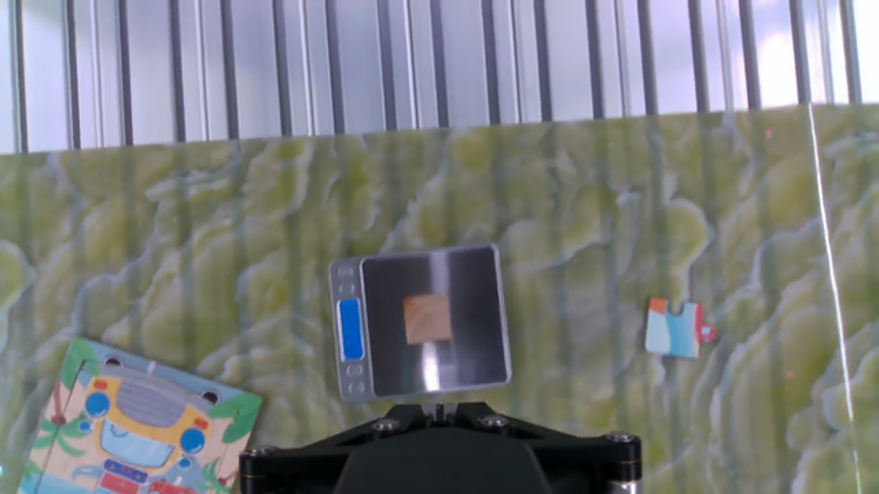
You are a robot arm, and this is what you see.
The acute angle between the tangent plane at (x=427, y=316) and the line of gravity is 88 degrees.
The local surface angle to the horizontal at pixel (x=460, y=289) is 1 degree.
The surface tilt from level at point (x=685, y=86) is 0 degrees.
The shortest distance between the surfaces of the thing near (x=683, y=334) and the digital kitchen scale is 4.2 inches.
